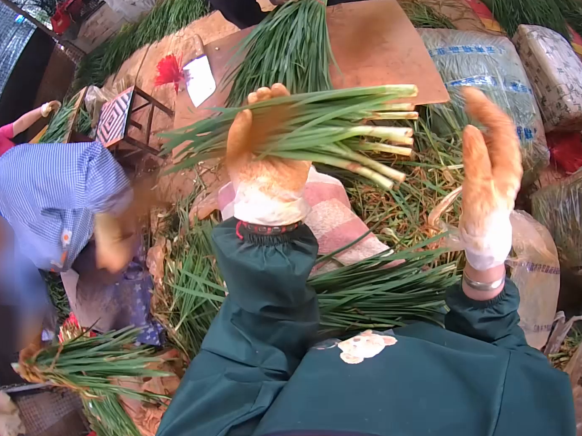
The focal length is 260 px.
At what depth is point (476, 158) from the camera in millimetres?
174

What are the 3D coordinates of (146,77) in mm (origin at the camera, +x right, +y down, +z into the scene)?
(-946, -872, 1270)

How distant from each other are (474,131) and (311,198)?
0.281 meters

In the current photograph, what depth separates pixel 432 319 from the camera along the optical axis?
1.185 ft

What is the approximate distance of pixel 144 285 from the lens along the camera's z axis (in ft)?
2.618

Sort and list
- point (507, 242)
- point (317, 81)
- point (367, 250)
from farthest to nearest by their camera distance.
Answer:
1. point (317, 81)
2. point (367, 250)
3. point (507, 242)

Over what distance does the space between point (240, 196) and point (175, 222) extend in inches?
36.24

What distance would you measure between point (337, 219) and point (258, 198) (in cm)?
20.7

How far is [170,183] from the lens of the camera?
1.082m

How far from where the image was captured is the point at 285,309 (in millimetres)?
274

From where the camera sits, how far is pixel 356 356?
0.237 meters

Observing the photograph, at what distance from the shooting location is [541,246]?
38.0 cm

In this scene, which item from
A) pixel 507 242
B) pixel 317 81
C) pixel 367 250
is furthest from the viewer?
pixel 317 81

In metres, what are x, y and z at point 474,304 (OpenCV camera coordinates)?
(0.224, 0.110, 0.246)

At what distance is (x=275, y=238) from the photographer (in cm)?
24.4

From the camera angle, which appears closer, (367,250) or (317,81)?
(367,250)

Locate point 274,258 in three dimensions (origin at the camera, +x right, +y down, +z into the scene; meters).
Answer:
(-0.015, 0.038, 0.238)

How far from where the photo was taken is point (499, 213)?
17.8 centimetres

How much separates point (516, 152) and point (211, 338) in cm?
40.1

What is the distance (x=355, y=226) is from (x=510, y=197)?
0.280 m

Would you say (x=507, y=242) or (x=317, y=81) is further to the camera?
(x=317, y=81)

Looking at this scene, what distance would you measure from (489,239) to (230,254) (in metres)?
0.250

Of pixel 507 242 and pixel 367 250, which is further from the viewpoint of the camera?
pixel 367 250
